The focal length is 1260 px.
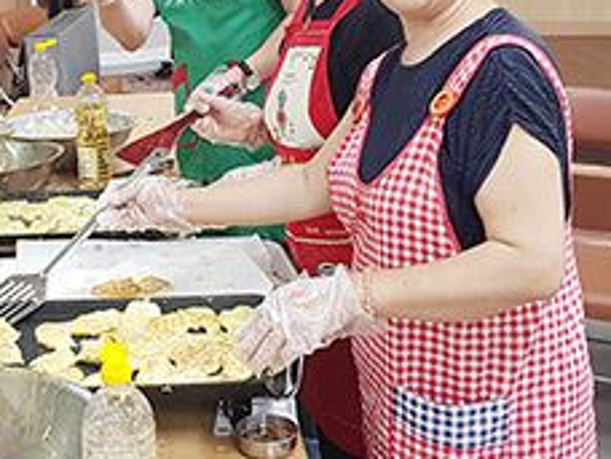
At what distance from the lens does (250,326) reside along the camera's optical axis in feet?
5.55

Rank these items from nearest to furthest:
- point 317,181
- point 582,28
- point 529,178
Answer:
point 529,178, point 317,181, point 582,28

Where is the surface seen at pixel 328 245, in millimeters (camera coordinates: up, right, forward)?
(-28, 38, 2187)

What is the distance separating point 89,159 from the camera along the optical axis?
119 inches

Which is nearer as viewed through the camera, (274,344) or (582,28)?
(274,344)

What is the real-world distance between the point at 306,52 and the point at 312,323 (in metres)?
0.68

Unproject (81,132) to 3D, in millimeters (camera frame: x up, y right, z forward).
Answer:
(236, -546, 3033)

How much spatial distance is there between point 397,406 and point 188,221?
24.2 inches

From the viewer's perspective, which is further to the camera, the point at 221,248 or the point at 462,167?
the point at 221,248

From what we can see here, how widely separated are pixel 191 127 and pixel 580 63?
19.0ft

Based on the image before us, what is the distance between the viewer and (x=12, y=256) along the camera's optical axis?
251 centimetres

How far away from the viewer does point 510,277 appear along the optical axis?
1.57 m

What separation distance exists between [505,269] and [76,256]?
1.06m

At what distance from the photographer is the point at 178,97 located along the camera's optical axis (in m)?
3.29

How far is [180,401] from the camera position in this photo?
1.79 m

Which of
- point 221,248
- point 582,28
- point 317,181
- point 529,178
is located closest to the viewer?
point 529,178

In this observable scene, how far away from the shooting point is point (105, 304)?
2042 millimetres

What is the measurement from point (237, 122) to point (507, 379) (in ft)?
3.34

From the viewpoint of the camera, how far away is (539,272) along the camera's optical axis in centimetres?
157

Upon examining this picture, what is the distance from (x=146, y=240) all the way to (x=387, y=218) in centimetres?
86

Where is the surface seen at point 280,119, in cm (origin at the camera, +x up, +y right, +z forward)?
(19, -5, 222)

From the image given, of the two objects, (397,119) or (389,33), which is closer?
(397,119)

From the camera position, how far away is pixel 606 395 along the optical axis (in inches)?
162
